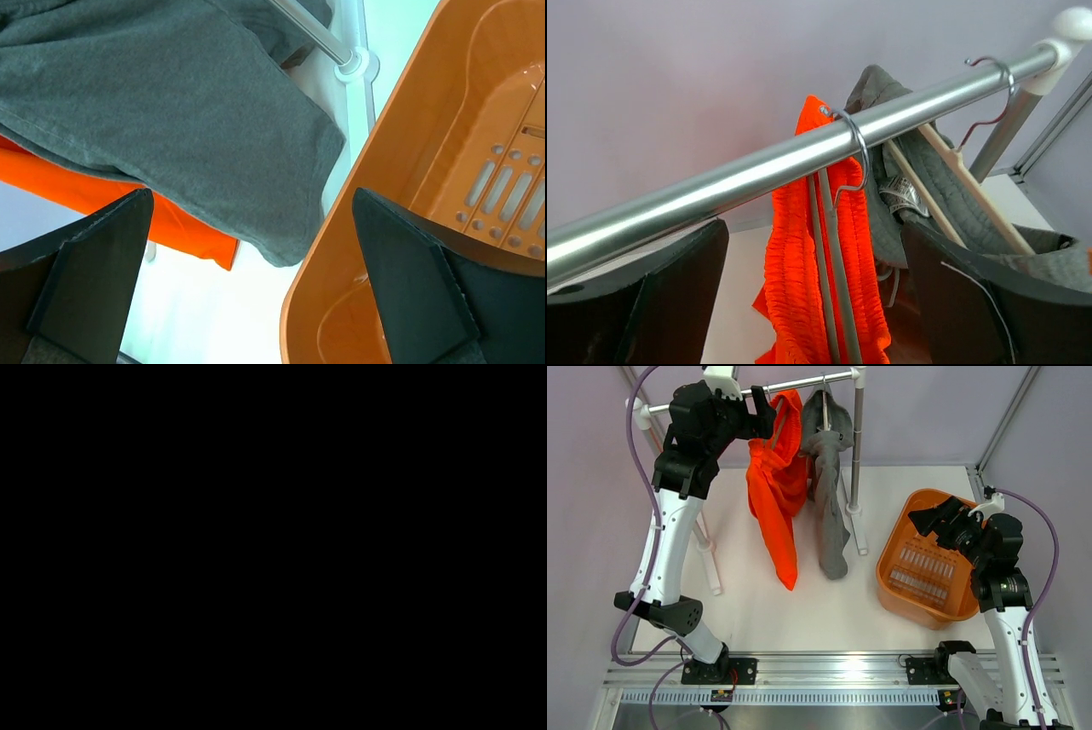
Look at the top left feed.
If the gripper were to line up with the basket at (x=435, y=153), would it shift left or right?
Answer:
From what I can see, right.
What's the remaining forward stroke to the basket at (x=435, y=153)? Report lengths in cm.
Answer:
Estimated 14.0 centimeters.
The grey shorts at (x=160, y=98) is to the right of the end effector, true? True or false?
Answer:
false
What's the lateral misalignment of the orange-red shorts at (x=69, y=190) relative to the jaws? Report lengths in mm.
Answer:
Around 214 millimeters to the left.
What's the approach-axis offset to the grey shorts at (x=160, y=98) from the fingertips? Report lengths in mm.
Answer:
Roughly 176 millimeters.
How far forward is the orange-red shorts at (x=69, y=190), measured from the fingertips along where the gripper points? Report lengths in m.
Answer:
Estimated 0.149 meters.
